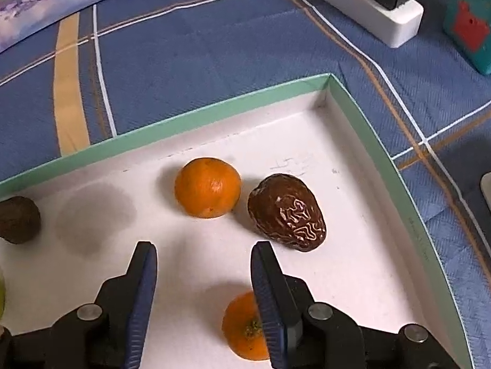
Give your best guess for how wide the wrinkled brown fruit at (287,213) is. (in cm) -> My estimate is 4.5 cm.
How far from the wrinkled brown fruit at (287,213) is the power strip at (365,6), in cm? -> Close to 20.3 cm.
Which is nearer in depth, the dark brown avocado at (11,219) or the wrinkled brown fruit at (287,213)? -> The wrinkled brown fruit, it seems.
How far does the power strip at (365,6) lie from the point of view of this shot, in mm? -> About 231 mm from the camera.
